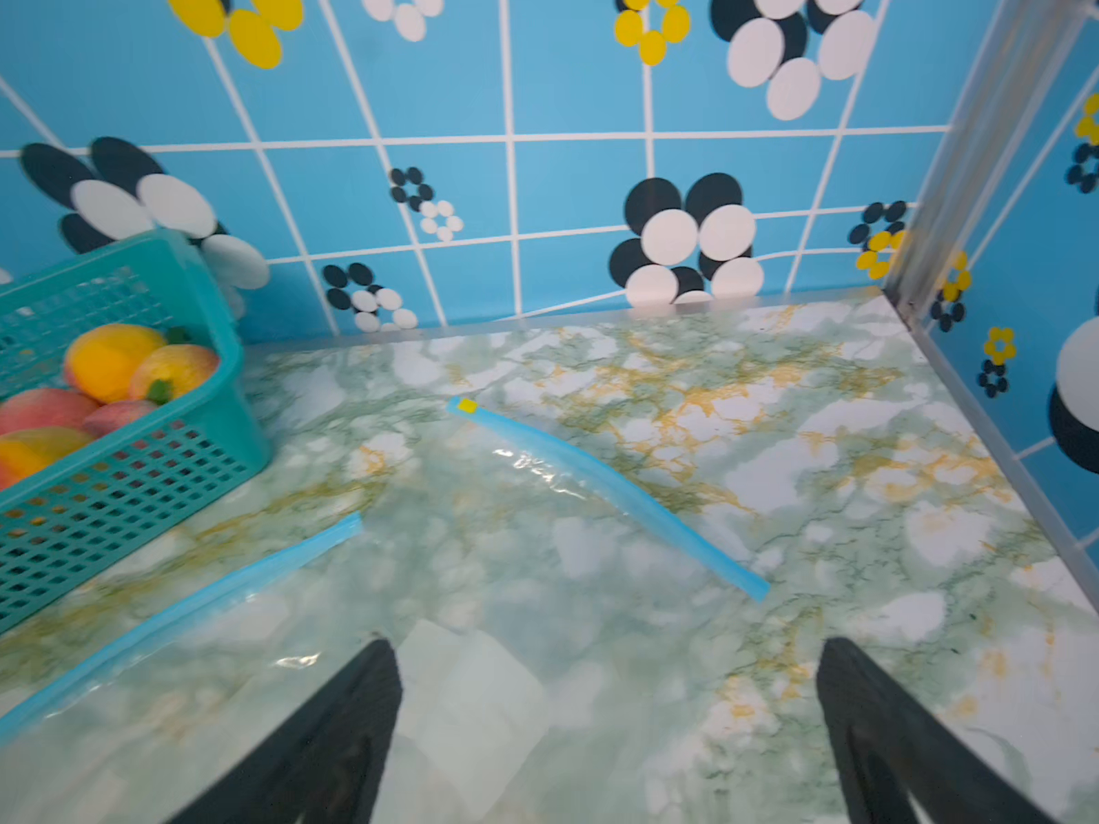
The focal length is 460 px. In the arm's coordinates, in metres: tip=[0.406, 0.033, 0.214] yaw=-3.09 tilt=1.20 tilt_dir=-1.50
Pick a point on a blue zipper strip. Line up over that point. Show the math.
Blue zipper strip: at (619, 489)
Spot straight below the gripper: (619, 779)
Error right in the picture ≈ 0.004 m
Error up in the picture ≈ 0.162 m
Picture right, in the arm's axes = (cos(yaw), sin(yaw)) = (cos(-3.09), sin(-3.09)) = (-0.999, -0.052)
Picture up, in the arm's axes = (-sin(yaw), cos(yaw)) = (0.052, -0.999)
Move = error right × picture right + error up × picture up = 0.004 × (-0.999, -0.052) + 0.162 × (0.052, -0.999) = (0.004, -0.162) m
Goal = tip + move = (0.406, 0.033) + (0.004, -0.162) = (0.410, -0.129) m
Length of the move = √(0.004² + (-0.162)²) = 0.162 m
Lined up already (within 0.02 m)? 0.162 ≥ 0.02, so no
